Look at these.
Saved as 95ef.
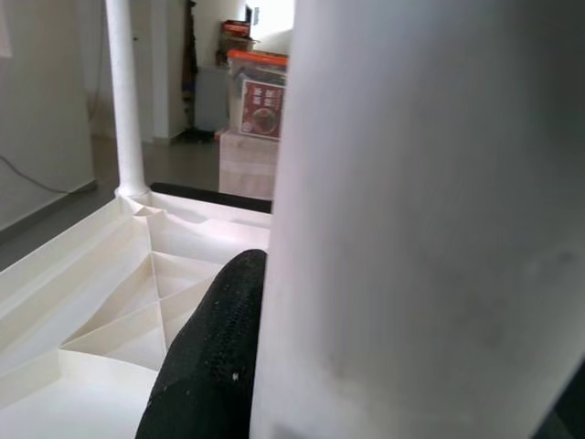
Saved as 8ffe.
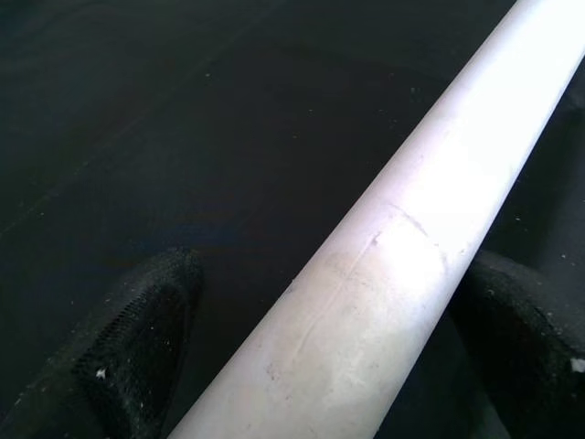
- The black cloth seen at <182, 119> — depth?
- 17.9 cm.
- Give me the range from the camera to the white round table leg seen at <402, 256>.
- 7.9 cm from the camera.
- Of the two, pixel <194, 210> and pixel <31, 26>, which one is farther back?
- My answer is pixel <31, 26>.
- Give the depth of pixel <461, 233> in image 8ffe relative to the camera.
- Roughly 8.4 cm.
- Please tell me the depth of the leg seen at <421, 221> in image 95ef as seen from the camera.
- Its depth is about 4.8 cm.
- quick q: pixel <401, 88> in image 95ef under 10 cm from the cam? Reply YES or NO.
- YES.
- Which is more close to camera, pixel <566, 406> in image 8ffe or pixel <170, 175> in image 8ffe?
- It looks like pixel <566, 406> in image 8ffe is nearer.
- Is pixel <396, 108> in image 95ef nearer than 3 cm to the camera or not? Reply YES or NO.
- NO.
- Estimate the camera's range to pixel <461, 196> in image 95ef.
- 4.7 cm.
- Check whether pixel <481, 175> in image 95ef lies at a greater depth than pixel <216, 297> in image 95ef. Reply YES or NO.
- NO.
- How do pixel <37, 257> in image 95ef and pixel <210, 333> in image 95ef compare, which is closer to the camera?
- Pixel <210, 333> in image 95ef, I think.
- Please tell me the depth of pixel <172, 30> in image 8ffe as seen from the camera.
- About 22.9 cm from the camera.
